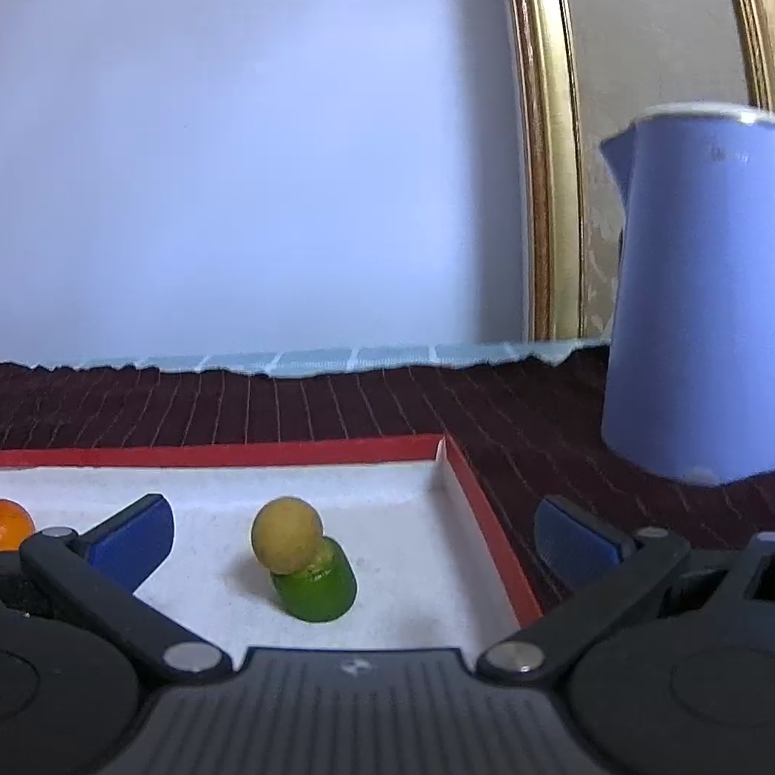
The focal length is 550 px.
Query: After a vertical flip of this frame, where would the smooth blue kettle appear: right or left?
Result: Right.
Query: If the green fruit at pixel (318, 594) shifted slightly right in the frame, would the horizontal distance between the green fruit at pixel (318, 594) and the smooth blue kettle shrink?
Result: Yes.
